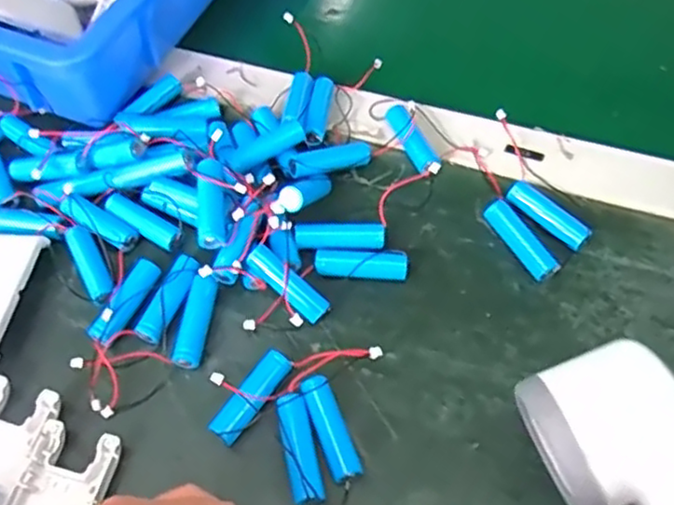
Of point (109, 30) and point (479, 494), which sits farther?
point (109, 30)

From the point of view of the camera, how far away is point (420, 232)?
395 millimetres

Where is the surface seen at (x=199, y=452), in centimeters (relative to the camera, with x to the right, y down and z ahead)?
(-6.7, 9.8, 32.7)

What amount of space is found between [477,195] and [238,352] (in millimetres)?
169

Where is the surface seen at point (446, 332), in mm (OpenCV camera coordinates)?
(58, 42, 362)

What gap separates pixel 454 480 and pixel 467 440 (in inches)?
0.82

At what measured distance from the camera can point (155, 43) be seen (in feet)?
1.43

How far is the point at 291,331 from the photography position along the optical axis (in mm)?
360

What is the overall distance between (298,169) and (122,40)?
129 mm

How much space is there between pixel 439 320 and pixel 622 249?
0.11 meters

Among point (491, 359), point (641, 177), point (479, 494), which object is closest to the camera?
point (479, 494)

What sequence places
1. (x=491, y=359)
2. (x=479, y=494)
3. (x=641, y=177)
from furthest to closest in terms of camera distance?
(x=641, y=177) > (x=491, y=359) > (x=479, y=494)

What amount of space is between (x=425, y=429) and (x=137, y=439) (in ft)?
0.47

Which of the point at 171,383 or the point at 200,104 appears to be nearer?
the point at 171,383

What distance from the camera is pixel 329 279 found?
37.3 centimetres

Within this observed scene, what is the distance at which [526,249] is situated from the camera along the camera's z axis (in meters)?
0.38

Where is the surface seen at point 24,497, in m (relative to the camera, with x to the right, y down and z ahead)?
(-0.147, 0.115, 0.311)

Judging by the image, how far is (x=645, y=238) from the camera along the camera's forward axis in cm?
39.1

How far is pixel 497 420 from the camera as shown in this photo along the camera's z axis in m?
0.34

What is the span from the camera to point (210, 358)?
352 mm

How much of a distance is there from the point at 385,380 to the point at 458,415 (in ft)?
0.13

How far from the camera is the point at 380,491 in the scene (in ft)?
1.05

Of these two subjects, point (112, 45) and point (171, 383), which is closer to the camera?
point (171, 383)
